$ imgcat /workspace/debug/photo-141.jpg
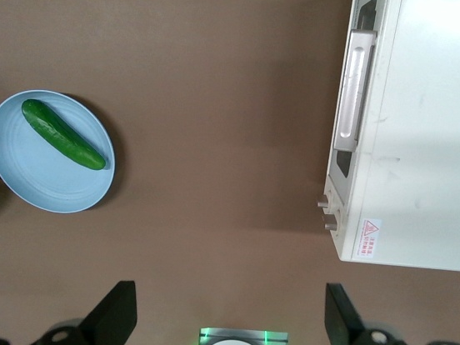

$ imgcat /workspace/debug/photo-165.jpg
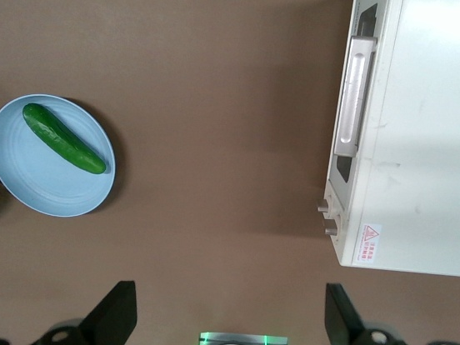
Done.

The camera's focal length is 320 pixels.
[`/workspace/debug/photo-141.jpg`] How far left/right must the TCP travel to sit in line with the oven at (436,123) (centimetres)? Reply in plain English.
20.5 centimeters to the right, roughly.
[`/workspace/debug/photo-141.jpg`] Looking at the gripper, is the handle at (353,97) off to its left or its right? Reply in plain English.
Should be right.
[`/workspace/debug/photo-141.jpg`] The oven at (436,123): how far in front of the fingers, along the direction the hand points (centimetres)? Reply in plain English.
20.7 centimeters.
